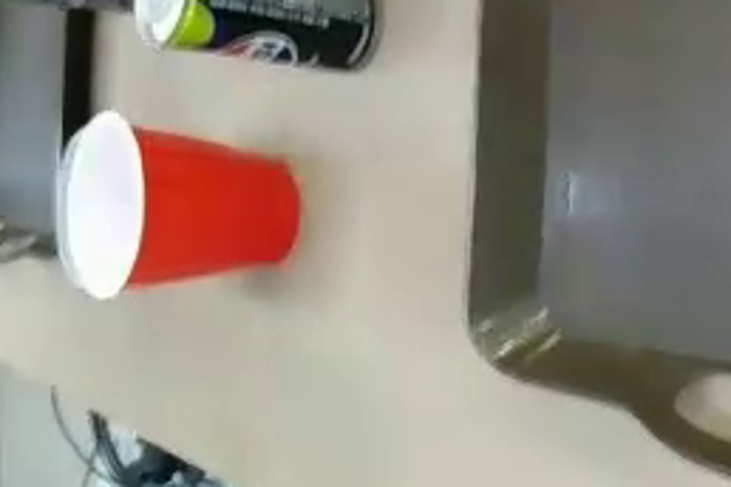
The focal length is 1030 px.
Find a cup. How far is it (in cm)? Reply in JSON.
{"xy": [157, 205], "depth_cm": 50.7}
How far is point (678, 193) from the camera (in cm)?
36.3
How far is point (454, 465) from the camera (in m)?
0.468
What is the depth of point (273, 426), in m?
0.599
